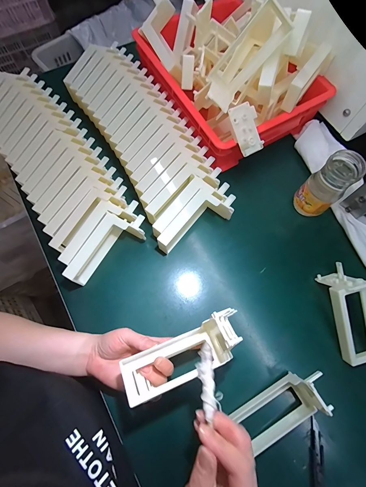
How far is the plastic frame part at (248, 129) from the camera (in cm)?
40.3
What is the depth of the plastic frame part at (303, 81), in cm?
42.9
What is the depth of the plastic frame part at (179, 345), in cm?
30.3
